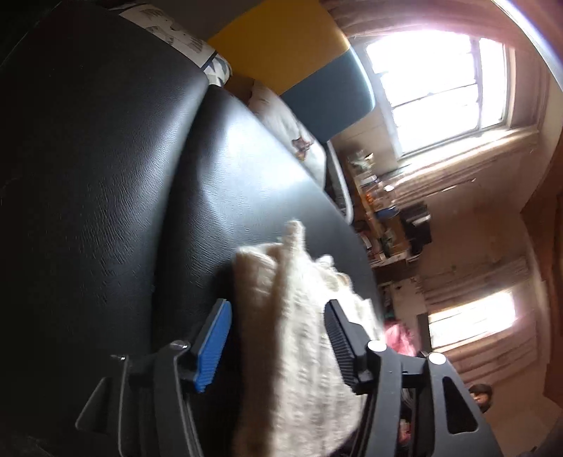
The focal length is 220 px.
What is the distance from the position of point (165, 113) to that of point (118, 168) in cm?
9.0

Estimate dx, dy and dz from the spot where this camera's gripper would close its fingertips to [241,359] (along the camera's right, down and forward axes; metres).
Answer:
(-0.030, 0.060, 0.029)

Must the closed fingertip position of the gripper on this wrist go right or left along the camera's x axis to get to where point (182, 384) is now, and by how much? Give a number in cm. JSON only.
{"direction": "left", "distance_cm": 3.4}

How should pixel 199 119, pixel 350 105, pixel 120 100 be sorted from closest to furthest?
pixel 120 100
pixel 199 119
pixel 350 105

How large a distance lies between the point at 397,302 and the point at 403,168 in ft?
5.85

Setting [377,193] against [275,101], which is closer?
[275,101]

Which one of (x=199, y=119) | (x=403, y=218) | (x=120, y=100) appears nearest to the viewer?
(x=120, y=100)

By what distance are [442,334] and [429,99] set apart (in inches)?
112.74

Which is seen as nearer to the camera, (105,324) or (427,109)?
(105,324)

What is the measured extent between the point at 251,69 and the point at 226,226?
29.00 inches

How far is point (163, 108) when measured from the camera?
163 millimetres

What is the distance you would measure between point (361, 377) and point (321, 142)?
111.1cm

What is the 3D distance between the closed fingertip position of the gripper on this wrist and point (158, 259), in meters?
0.09

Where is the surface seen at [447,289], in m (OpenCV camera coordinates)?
(2.304, 0.614, 2.245)

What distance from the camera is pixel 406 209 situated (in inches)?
86.63

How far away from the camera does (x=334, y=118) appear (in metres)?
0.89

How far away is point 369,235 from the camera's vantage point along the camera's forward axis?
1667mm

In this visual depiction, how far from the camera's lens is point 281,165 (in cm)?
36.1

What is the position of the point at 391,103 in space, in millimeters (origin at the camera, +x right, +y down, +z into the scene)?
(771, -959, 1102)

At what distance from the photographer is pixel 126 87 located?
124 mm

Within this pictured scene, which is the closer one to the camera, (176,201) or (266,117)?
(176,201)

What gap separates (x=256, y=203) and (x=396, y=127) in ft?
5.15

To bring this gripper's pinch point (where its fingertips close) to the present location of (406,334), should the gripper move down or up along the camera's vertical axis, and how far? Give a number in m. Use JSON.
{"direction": "down", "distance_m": 1.012}

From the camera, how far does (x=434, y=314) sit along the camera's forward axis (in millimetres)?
2302

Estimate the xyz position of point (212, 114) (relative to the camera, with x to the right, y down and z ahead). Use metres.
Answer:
(-0.084, -0.167, 0.233)

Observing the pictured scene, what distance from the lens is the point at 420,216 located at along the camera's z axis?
215.7 cm

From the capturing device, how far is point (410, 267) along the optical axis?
259.0 centimetres
